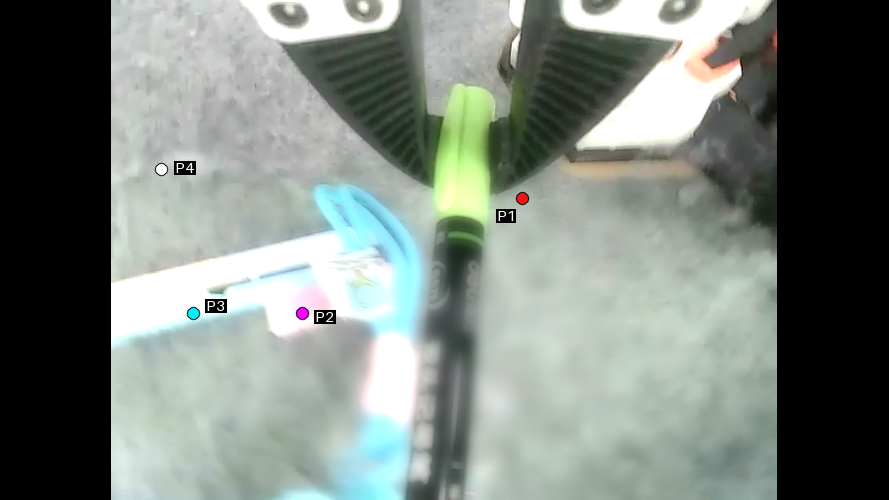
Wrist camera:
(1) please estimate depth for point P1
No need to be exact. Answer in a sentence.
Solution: I'd say 23 cm.
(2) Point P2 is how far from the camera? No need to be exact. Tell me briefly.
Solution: About 20 cm.
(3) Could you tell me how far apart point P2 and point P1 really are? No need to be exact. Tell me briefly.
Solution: About 12 cm, straight-line.
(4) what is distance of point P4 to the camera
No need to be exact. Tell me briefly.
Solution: 25 cm.
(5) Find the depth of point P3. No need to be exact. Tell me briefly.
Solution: About 22 cm.
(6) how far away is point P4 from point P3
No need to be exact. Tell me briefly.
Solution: Looks like 8 cm.
